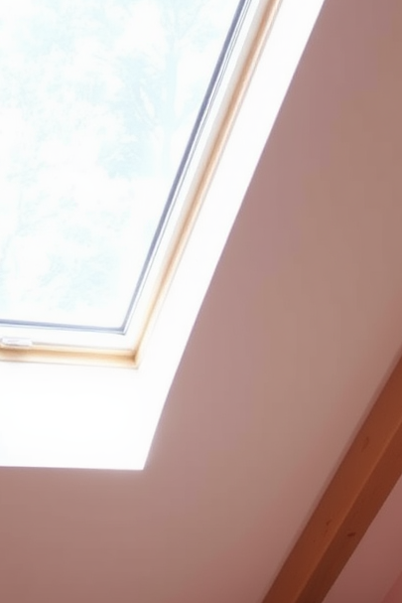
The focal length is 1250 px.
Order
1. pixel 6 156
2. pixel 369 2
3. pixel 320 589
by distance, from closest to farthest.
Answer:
pixel 369 2 → pixel 6 156 → pixel 320 589

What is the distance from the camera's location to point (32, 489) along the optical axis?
12.5 ft

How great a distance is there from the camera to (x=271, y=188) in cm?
328

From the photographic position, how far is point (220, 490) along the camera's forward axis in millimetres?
4072

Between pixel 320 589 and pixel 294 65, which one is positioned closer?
pixel 294 65

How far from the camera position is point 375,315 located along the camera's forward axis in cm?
369

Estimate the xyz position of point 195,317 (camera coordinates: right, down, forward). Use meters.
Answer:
(-0.02, 0.05, 3.52)

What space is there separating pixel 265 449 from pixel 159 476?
0.35m

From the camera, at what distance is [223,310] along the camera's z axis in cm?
352

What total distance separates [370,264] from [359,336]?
0.93 feet

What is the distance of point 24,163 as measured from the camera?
11.8 ft

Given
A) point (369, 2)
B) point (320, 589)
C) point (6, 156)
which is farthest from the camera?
point (320, 589)

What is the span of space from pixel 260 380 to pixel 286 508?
69 cm

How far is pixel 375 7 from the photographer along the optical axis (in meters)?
3.01

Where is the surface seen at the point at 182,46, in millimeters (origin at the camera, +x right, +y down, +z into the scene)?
(-46, -672, 3453)

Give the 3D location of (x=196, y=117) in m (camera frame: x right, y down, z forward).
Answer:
(-0.01, -0.50, 3.57)

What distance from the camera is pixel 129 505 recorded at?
4001mm

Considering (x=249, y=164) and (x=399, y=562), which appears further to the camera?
(x=399, y=562)

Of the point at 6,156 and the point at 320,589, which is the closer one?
the point at 6,156

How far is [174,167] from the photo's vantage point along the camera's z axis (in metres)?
3.65

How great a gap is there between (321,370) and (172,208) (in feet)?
2.15

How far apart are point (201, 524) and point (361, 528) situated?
56 cm

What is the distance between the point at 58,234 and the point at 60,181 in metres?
0.18
